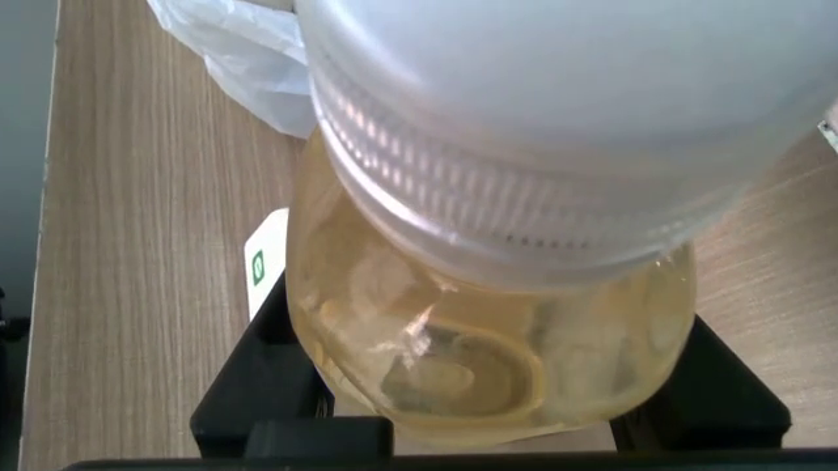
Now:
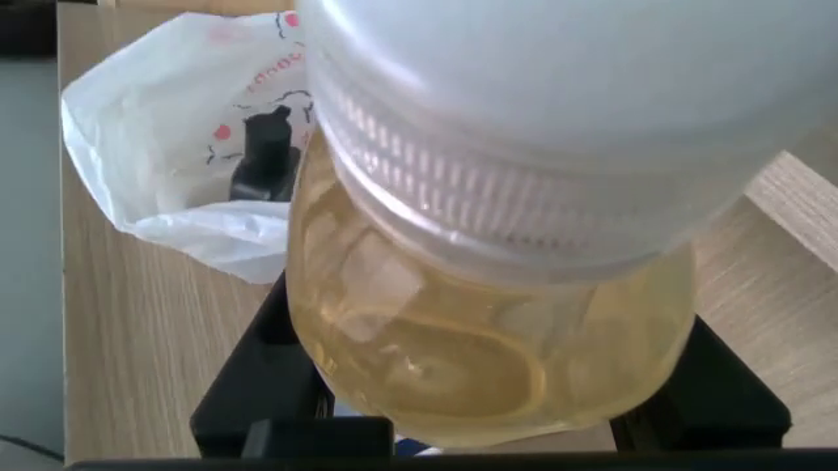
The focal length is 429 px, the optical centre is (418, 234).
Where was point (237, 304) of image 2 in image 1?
[255, 148]
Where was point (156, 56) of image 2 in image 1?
out of view
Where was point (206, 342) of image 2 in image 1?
[216, 176]
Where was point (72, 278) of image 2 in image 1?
[68, 51]
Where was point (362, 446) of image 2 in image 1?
on the gripper
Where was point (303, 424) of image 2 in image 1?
on the gripper
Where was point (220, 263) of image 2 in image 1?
[257, 91]
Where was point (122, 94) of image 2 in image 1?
out of view
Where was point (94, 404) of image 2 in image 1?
[80, 202]
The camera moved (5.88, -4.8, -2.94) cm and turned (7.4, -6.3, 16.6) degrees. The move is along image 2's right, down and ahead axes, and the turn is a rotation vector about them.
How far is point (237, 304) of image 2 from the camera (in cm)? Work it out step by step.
Match in image 1: (255, 148)
Lens distortion: small
Corrected for the turn = (255, 148) rotated by (-7.4, 6.3, -16.6) degrees = (299, 247)
Shift in x = 299 - 237 = 62 px
Pixels from centre = 299 - 418 = -119 px
Depth = (focal length × move right - pixels from centre × move ahead) / shift = (429 × 5.88 - (-119) × (-2.94)) / 62 = (2522.52 - 349.86) / 62 = 2172.66 / 62 = 35.0 cm
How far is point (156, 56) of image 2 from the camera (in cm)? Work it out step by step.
Match in image 1: out of view, so can't triangulate
Estimated depth ≈ 28.2 cm
